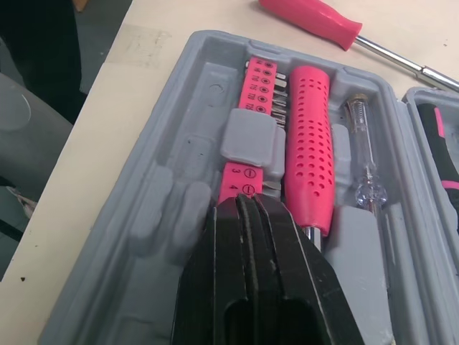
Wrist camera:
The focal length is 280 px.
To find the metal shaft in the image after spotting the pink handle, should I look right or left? right
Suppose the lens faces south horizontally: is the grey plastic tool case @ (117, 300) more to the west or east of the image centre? east
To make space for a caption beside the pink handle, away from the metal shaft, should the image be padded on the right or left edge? left
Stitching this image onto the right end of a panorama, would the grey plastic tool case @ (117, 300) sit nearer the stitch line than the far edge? yes
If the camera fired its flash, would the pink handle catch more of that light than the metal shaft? yes
